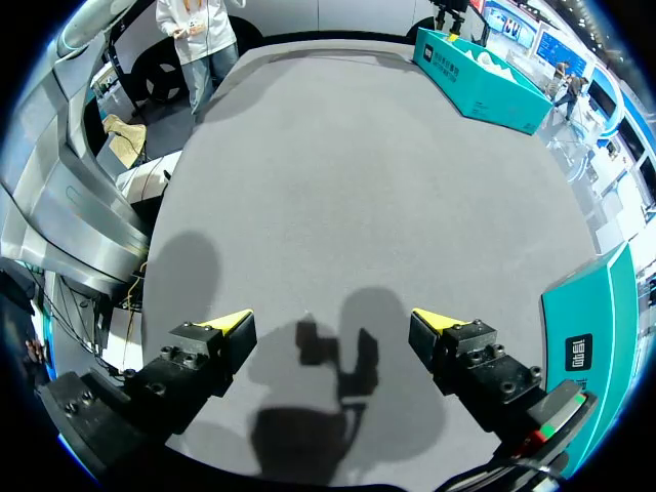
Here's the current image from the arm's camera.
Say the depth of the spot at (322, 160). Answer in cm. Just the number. 31.3
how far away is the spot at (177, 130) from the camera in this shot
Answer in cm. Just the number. 120.8
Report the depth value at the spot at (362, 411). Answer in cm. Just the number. 17.6
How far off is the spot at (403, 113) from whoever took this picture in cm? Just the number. 37.1
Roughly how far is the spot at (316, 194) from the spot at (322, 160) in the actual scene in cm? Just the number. 6.3
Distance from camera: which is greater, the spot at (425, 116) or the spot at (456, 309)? spot at (425, 116)
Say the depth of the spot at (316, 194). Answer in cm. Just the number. 28.8
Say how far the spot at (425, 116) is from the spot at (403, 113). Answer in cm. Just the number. 5.1
